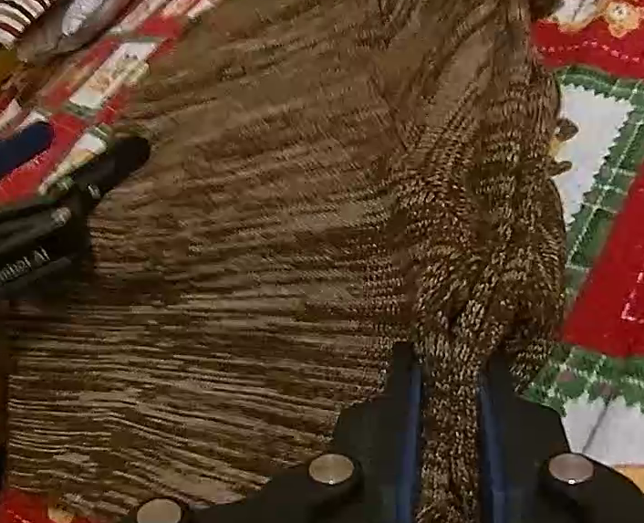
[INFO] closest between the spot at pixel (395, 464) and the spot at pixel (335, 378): spot at pixel (395, 464)
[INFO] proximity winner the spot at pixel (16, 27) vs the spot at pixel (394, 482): spot at pixel (394, 482)
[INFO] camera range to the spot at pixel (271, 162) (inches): 8
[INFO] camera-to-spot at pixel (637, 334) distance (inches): 5
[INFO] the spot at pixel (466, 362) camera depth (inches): 4
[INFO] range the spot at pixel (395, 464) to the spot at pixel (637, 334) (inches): 3
